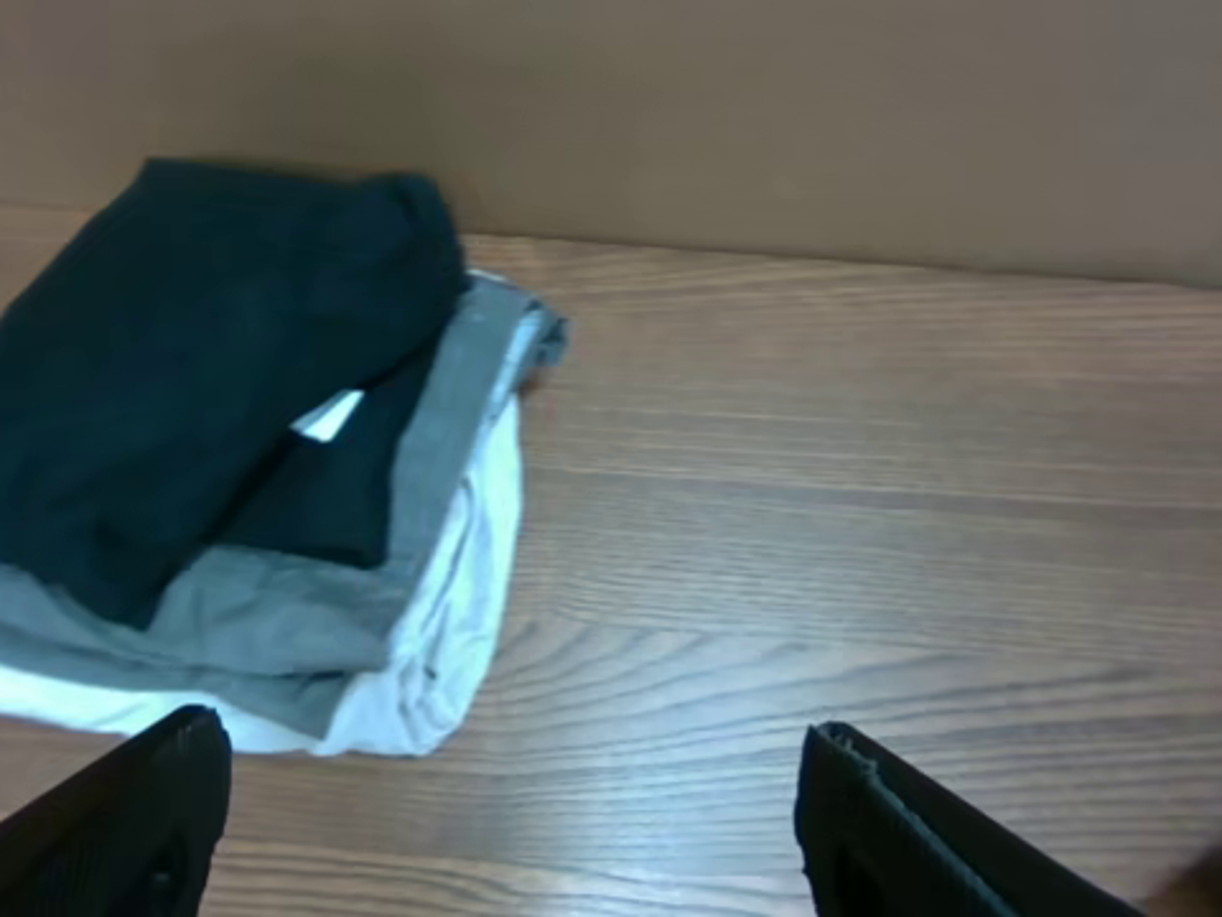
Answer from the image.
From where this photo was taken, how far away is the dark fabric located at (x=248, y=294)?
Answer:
Approximately 0.356 metres.
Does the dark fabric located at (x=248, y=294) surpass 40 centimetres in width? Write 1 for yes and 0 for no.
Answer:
0
